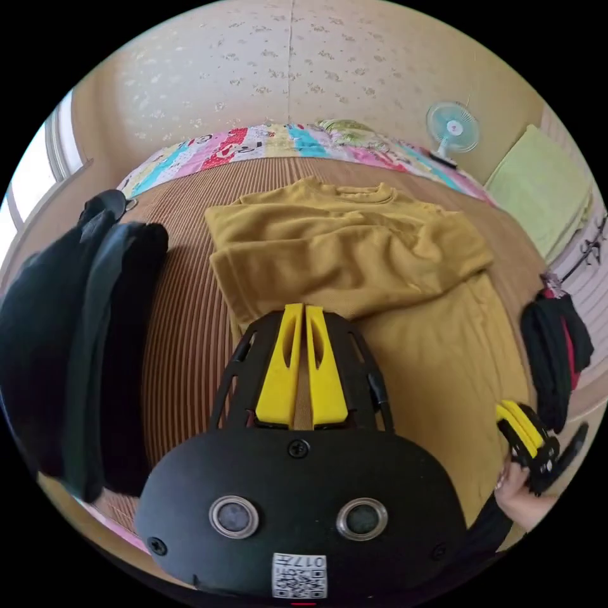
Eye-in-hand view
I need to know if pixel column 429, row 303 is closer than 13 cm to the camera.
no
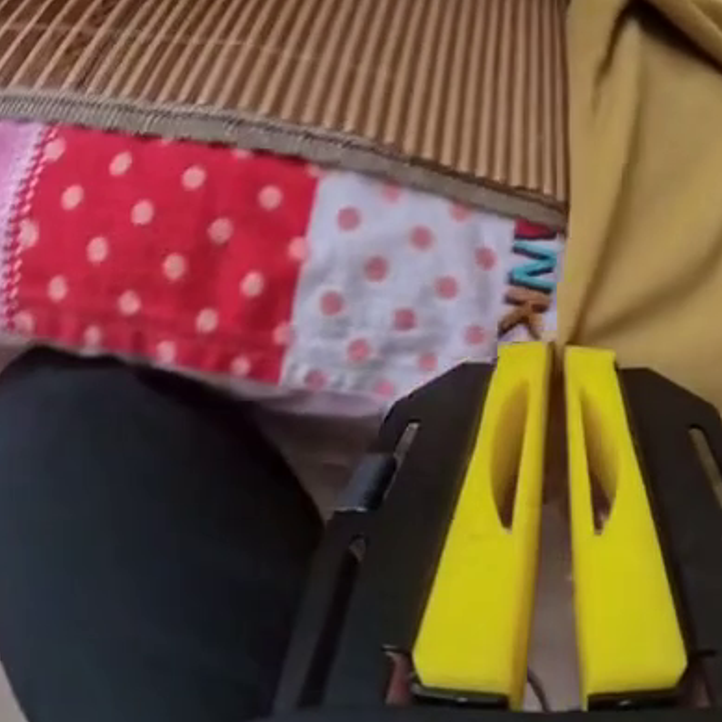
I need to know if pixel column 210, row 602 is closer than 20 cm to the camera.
yes
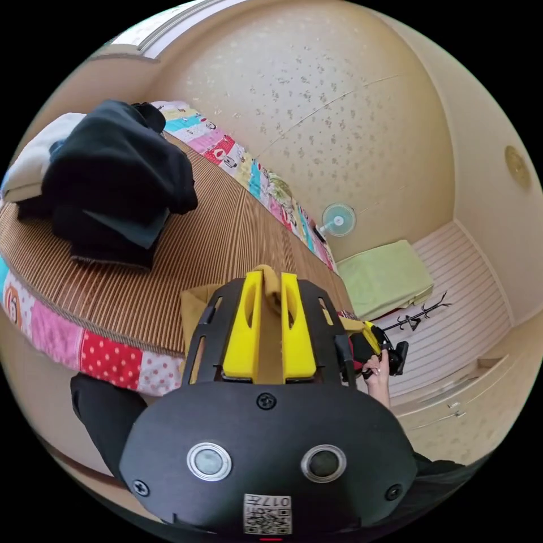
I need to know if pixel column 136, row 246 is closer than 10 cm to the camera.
no
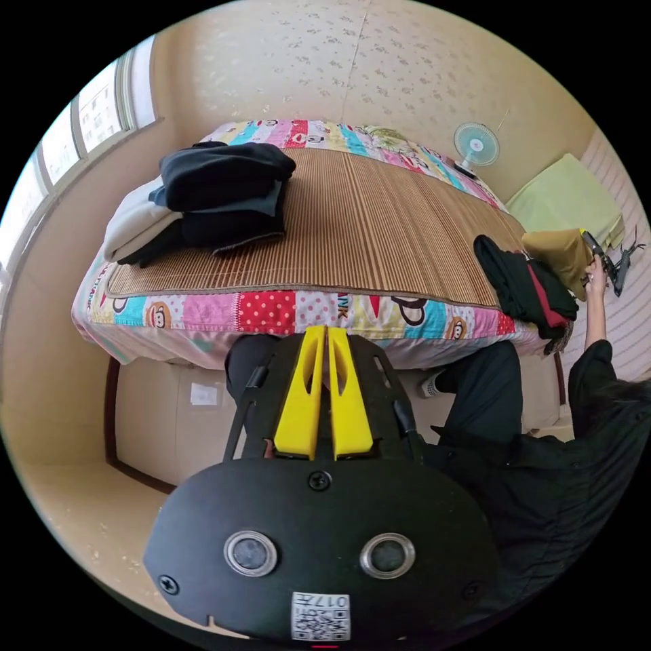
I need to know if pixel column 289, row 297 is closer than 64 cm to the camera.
yes
